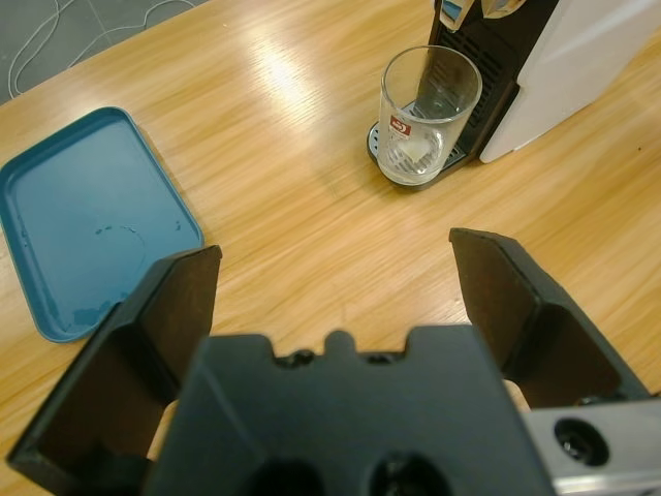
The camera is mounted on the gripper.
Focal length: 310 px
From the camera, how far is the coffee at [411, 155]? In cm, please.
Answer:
26cm.
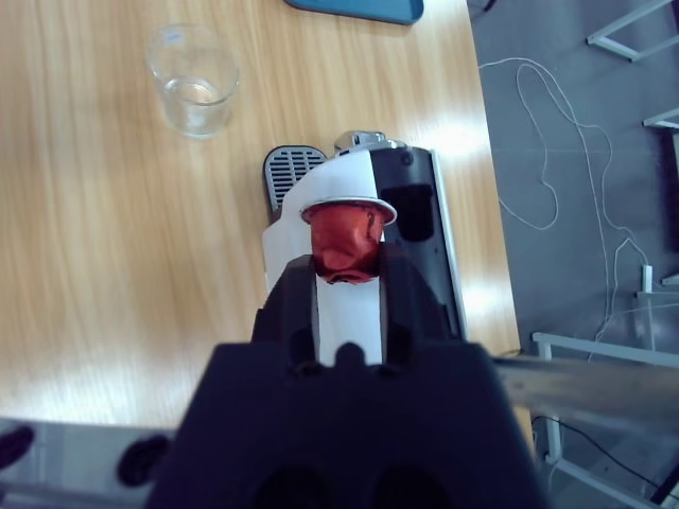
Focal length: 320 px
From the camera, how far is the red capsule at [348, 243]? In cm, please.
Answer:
11cm.
